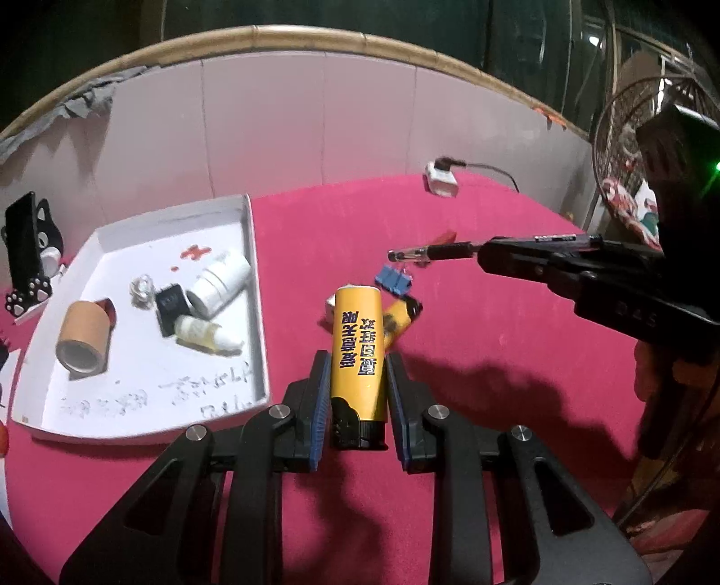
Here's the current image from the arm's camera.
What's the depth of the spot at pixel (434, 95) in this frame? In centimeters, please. 46.4cm
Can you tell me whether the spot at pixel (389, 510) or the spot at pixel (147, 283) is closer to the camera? The spot at pixel (389, 510)
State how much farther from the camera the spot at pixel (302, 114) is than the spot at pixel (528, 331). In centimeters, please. 14.2cm
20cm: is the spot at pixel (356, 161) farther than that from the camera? Yes
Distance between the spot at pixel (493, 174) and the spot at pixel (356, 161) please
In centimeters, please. 48.7cm
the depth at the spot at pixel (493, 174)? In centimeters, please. 71.5cm
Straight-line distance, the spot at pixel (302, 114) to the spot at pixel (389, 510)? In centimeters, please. 50.6cm
